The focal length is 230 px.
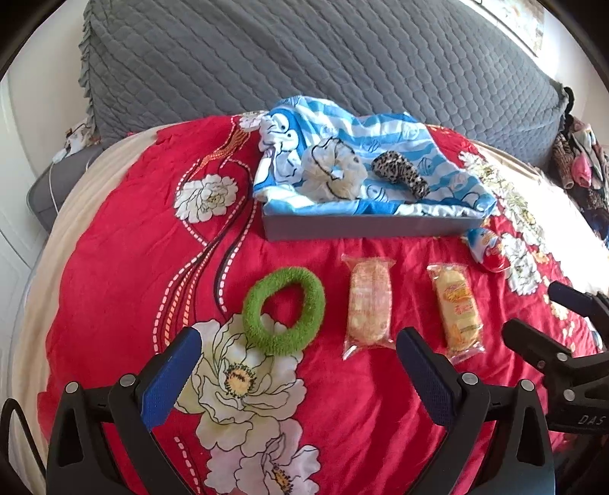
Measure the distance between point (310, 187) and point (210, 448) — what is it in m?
0.286

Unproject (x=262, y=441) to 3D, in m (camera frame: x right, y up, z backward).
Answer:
(-0.029, -0.136, -0.138)

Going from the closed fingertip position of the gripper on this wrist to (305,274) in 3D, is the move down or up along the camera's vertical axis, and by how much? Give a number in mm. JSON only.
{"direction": "up", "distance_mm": 22}

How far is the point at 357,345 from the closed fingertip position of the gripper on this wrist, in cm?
8.4

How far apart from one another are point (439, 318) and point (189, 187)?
13.46 inches

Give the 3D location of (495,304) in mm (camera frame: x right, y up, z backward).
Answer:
(232, -52, -207)

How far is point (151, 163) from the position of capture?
31.5cm

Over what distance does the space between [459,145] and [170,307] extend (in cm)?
65.8

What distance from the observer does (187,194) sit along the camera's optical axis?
0.900 ft

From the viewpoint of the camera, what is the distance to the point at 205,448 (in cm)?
12.8

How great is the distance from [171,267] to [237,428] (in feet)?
0.548

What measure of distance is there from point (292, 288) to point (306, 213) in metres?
0.072

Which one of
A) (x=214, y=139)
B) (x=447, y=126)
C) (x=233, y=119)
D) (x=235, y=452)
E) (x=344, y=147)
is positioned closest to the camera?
(x=235, y=452)

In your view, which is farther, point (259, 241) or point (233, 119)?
point (233, 119)

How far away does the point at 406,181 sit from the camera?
0.952ft

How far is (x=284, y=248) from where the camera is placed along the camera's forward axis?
0.254m

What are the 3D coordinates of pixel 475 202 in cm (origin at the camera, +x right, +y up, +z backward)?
(22.6, 7.6, -23.6)

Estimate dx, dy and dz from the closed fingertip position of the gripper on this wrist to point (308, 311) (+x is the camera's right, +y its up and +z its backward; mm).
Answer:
(7, -9, -70)

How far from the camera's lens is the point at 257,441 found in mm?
138

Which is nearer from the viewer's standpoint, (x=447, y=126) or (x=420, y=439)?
(x=420, y=439)

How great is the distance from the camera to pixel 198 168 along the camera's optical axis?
0.306 metres

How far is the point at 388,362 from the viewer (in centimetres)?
18.2

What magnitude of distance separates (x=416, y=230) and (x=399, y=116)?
227 millimetres

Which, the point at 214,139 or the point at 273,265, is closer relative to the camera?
the point at 273,265

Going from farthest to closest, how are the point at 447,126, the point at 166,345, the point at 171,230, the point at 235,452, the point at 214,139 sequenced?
the point at 447,126 > the point at 214,139 > the point at 171,230 > the point at 166,345 > the point at 235,452

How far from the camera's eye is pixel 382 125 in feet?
1.115

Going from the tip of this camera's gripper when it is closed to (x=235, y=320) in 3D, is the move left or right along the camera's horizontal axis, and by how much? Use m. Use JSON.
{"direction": "left", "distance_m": 0.059}
